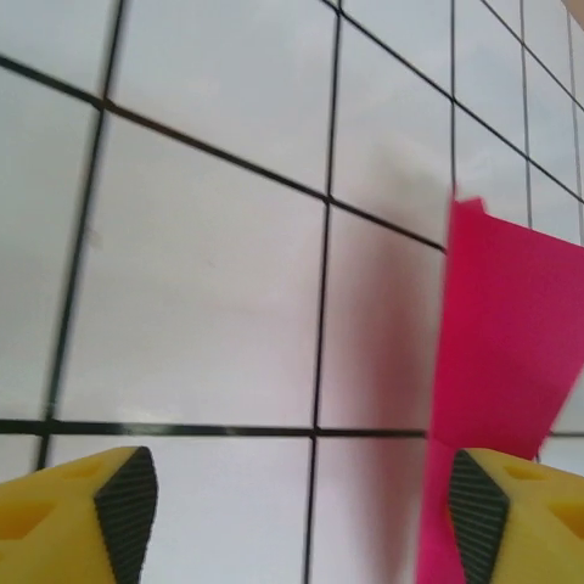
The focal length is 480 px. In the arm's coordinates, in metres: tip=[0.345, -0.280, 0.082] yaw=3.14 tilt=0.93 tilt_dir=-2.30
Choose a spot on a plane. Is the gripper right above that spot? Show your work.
Plane: pixel (517, 341)
Going straight down, the gripper lands at: (142, 438)
Offset right in the image ≈ 0.124 m
Offset up in the image ≈ 0.032 m
Image right, in the arm's axes = (cos(yaw), sin(yaw)) = (cos(3.14), sin(3.14)) = (-1.000, 0.002)
Image up, in the arm's axes = (-sin(yaw), cos(yaw)) = (-0.002, -1.000)
Move = offset right * image right + offset up * image up = 0.124 * (-1.000, 0.002) + 0.032 * (-0.002, -1.000) = (-0.124, -0.032) m
Goal = tip + move = (0.345, -0.280) + (-0.124, -0.032) = (0.221, -0.312) m
Length of the move = sqrt((-0.124)^2 + (-0.032)^2) = 0.128 m
Lined up (within 0.02 m)? 0.128 >= 0.02, so no
